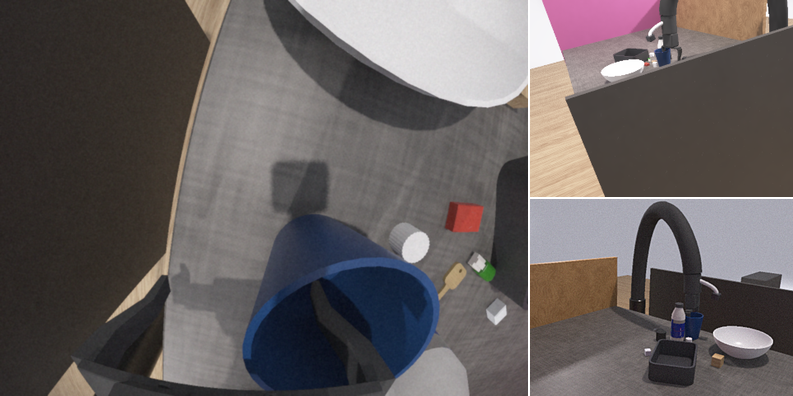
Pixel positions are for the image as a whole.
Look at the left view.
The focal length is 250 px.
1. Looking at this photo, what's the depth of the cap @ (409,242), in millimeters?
About 142 mm
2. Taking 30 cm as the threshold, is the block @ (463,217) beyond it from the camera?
No
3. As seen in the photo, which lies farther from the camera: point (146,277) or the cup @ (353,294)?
Point (146,277)
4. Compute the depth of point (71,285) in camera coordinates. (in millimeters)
About 423 mm
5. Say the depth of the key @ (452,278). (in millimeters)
About 167 mm
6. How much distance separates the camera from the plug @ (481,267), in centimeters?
About 15.6 cm
